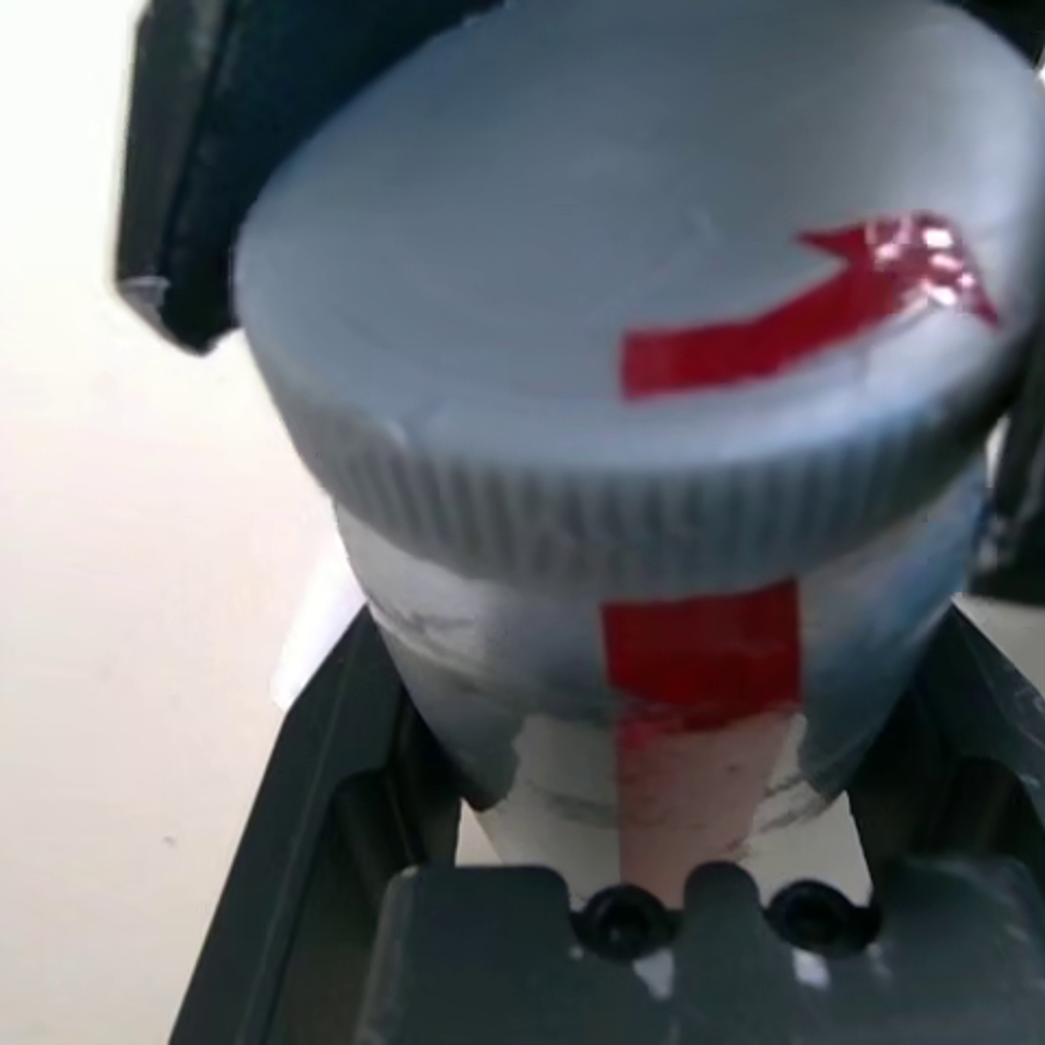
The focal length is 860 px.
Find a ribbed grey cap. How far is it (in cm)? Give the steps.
Pixel: (645, 294)
Endpoints: (238, 298), (1039, 298)
Apparent span = 1039 − 238 = 801 px
True span ≈ 5.4 cm
Distance from the camera = focal length × true span ÷ apparent span = 860 × 5.4 ÷ 801 = 5.8 cm
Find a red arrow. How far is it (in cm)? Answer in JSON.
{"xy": [911, 260], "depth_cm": 5.4}
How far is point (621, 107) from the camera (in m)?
0.07
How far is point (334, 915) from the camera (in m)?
0.07
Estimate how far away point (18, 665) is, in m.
0.26
